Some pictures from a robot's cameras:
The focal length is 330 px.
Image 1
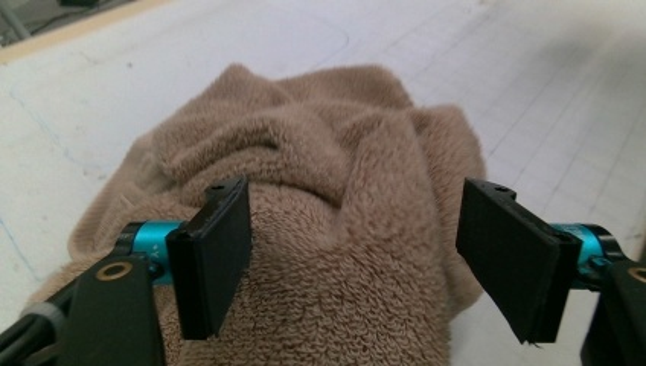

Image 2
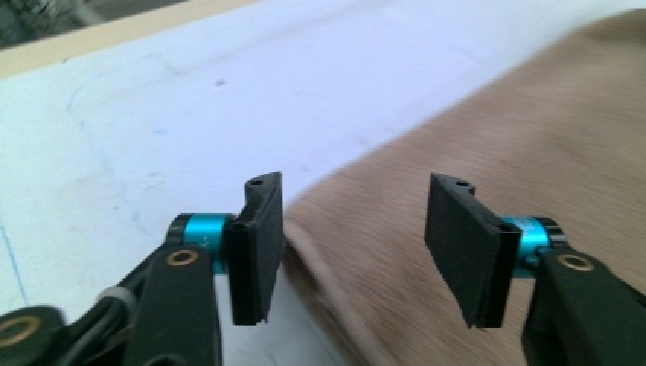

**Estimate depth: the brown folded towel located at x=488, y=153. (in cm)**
That's 19.6 cm.

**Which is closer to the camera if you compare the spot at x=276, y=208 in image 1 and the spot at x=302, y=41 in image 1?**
Pretty sure it's the spot at x=276, y=208 in image 1.

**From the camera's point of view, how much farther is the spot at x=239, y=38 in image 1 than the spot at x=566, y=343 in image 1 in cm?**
The spot at x=239, y=38 in image 1 sits 18.9 cm further back.

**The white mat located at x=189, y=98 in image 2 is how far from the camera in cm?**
Roughly 22.9 cm from the viewpoint.

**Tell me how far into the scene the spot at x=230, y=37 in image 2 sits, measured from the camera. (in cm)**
I'd say 28.0 cm.

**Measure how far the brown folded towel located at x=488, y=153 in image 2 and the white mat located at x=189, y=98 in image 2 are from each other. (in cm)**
Estimated: 19.8 cm.

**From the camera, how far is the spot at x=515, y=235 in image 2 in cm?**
Estimated at 7.0 cm.

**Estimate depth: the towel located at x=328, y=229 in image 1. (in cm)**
The depth is 9.6 cm.

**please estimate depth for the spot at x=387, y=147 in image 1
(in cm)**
Looks like 11.1 cm.

